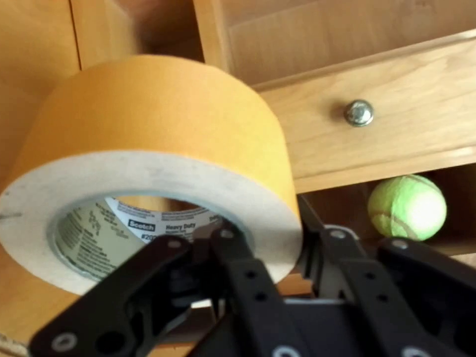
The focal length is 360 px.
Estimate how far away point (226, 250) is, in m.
0.12
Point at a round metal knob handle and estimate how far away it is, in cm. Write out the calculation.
Position in the image: (359, 112)
Edge pixels: (358, 99), (358, 127)
Apparent size = 127 − 99 = 28 px
Physical size ≈ 2.1 cm
Distance from the camera = focal length × physical size ÷ apparent size = 360 × 2.1 ÷ 28 = 27.0 cm
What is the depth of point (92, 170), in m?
0.11
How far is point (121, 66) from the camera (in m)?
0.13
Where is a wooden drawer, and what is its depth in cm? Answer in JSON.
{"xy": [430, 94], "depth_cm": 27.9}
